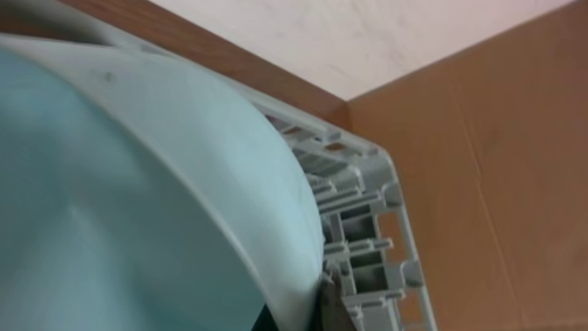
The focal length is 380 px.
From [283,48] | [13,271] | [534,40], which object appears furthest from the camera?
[534,40]

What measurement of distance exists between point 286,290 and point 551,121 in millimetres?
537

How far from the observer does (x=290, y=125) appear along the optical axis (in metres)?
0.31

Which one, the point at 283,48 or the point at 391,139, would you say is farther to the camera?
the point at 391,139

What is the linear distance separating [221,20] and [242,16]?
2.1 cm

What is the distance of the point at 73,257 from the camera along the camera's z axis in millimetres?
142

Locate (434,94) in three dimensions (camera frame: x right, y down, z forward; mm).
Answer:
(211, -107, 574)

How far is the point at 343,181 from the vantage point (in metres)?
0.46

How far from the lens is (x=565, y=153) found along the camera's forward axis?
476 mm

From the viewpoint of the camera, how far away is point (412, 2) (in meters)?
0.42

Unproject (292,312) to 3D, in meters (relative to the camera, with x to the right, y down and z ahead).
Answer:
(0.000, 0.029, 0.073)

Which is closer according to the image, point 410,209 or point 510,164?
point 510,164

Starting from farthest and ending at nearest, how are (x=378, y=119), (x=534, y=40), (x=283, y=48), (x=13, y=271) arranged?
(x=378, y=119) > (x=534, y=40) > (x=283, y=48) > (x=13, y=271)

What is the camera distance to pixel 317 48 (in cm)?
46.6

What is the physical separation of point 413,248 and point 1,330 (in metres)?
0.39

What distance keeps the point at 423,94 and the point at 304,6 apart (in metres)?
0.28

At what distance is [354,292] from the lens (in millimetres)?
435

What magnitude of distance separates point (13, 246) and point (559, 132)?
56.5 centimetres

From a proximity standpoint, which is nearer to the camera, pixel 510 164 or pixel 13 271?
pixel 13 271

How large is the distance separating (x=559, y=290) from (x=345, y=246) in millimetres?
277

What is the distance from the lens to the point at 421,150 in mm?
575

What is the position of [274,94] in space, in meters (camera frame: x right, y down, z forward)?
(-0.024, -0.087, 0.467)

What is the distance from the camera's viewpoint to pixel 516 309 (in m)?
0.48
